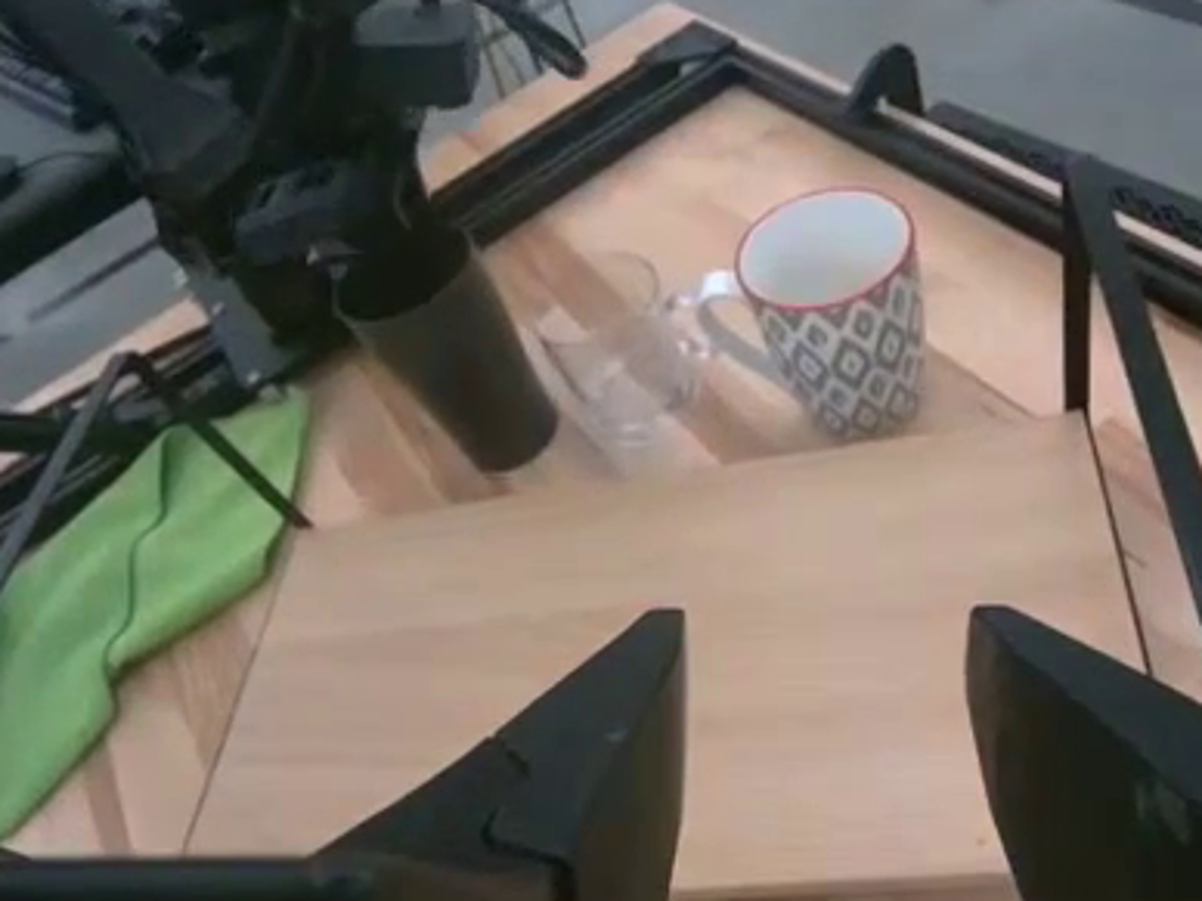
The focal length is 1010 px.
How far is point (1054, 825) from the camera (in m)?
0.083
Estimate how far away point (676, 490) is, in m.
0.481
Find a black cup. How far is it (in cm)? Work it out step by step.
Location: (422, 311)
Opposite edges: (405, 382), (511, 325)
Apparent size = sqrt((511 - 405)**2 + (382 - 325)**2) = 120 px
Actual size ~ 6.2 cm
Depth = focal length * actual size / apparent size = 1010 * 6.2 / 120 = 52.2 cm
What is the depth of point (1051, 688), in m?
0.082
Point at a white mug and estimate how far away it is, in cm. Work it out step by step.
Location: (828, 264)
Opposite edges: (748, 232), (922, 361)
Apparent size = sqrt((922 - 748)**2 + (361 - 232)**2) = 217 px
Actual size ~ 10.5 cm
Depth = focal length * actual size / apparent size = 1010 * 10.5 / 217 = 48.9 cm
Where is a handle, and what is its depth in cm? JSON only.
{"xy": [723, 339], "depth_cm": 59.1}
